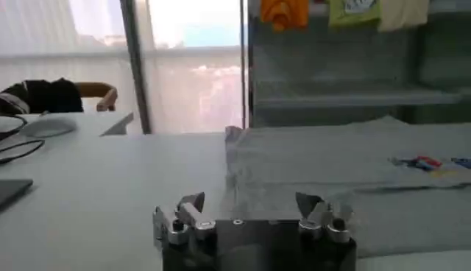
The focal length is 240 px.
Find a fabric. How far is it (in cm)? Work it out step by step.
Location: (405, 13)
Endpoints: (380, 15), (427, 15)
Size in pixels = 427 - 380 = 47 px
True size ≈ 18.4 cm
Depth = focal length · true size / size in pixels = 240 · 18.4 / 47 = 94.0 cm
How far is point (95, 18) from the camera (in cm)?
149.9
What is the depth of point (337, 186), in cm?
31.9
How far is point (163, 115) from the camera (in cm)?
169.7
